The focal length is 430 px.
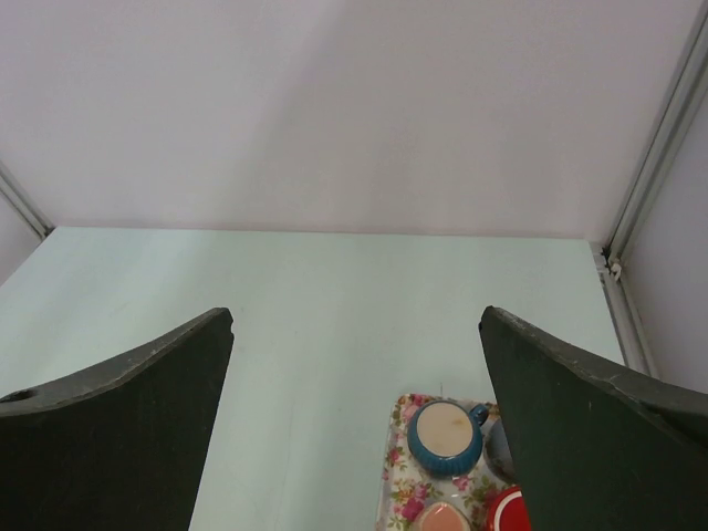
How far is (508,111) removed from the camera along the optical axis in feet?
2.011

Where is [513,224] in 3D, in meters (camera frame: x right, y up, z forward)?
(0.270, 0.077, 0.752)

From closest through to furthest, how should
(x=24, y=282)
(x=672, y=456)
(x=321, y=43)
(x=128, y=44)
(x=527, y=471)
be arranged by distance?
(x=672, y=456) < (x=527, y=471) < (x=321, y=43) < (x=128, y=44) < (x=24, y=282)

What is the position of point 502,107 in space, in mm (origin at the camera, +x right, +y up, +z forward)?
(205, 228, 612)

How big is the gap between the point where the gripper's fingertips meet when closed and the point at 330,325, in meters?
0.537

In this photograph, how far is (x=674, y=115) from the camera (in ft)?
1.865

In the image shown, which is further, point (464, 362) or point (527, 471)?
point (464, 362)

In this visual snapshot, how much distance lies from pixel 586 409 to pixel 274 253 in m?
0.755

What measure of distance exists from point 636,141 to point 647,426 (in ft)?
2.248

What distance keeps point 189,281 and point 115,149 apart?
0.905ft

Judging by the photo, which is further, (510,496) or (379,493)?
(379,493)

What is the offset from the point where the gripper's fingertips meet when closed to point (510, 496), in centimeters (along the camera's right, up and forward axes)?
(14.5, -19.9, 25.6)

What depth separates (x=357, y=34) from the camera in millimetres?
574

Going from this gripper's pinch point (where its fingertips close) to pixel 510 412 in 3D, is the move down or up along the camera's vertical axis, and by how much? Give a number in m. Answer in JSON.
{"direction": "down", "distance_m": 0.024}

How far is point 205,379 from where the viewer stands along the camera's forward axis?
0.123 meters

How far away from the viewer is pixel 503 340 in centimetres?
12.7

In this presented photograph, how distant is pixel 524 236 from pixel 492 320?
681 mm

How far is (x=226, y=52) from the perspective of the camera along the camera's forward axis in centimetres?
62.1

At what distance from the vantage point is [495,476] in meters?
0.499

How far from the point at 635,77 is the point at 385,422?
553 millimetres

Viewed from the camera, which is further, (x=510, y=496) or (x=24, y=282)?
(x=24, y=282)

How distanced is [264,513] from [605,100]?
0.686 m

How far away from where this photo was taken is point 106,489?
7.6 centimetres

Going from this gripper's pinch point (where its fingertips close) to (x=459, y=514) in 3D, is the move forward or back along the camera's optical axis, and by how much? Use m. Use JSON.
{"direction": "forward", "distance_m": 0.249}

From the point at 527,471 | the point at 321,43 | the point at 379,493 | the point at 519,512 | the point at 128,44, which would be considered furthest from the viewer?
the point at 128,44

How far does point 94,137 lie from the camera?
0.771m

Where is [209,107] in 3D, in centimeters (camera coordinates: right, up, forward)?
(-23.9, 25.7, 68.9)
